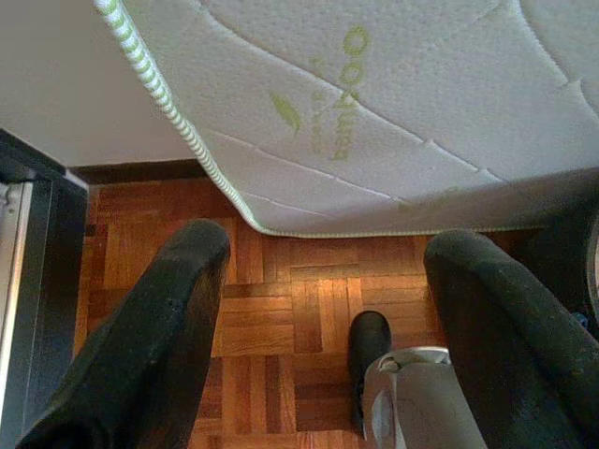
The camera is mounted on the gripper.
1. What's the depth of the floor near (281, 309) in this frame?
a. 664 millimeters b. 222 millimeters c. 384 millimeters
a
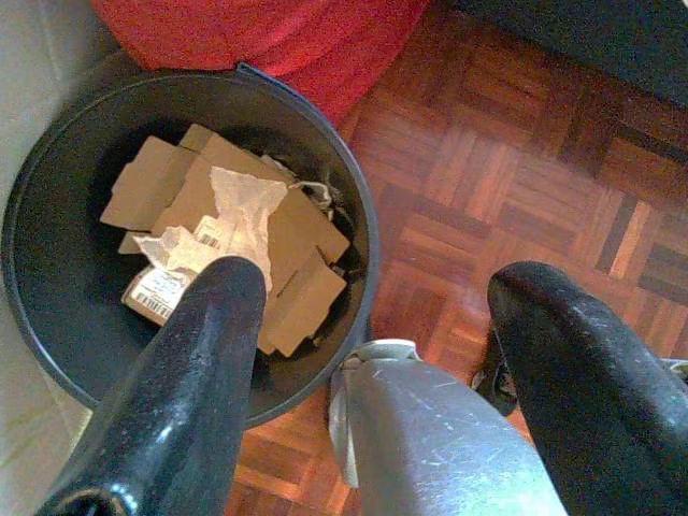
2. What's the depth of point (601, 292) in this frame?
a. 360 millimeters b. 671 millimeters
b
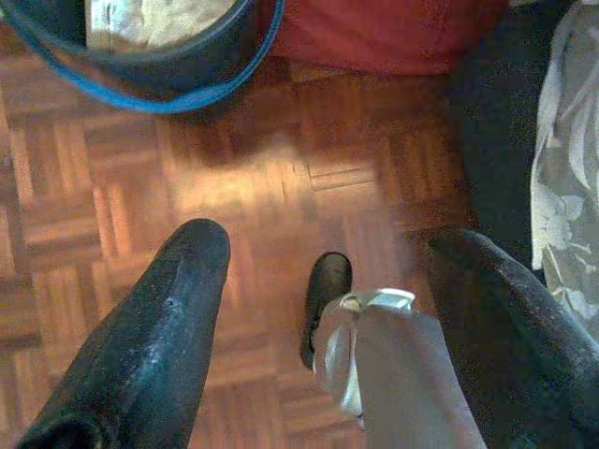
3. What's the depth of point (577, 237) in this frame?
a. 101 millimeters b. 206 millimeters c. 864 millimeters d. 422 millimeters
d
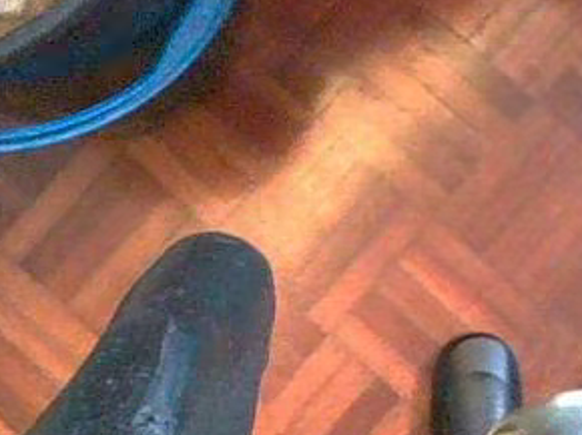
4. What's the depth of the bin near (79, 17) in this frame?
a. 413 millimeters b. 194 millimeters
a
